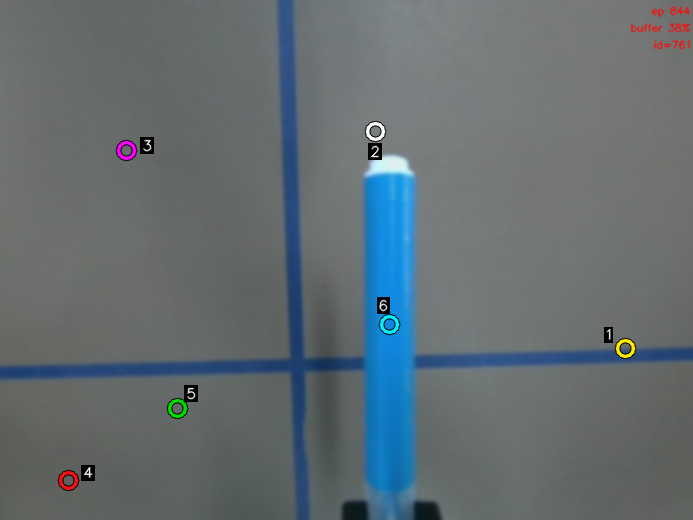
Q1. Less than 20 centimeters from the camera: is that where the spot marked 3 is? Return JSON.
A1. {"estimate": false}

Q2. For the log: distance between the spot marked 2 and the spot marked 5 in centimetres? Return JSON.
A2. {"estimate_cm": 24.1}

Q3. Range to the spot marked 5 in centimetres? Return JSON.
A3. {"estimate_cm": 36.1}

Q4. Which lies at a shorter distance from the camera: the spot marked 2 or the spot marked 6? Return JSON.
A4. {"estimate": "spot marked 6"}

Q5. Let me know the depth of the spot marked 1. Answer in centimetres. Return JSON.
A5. {"estimate_cm": 35.8}

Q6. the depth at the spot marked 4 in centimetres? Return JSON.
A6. {"estimate_cm": 37.0}

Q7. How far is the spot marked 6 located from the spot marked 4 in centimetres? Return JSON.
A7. {"estimate_cm": 35.4}

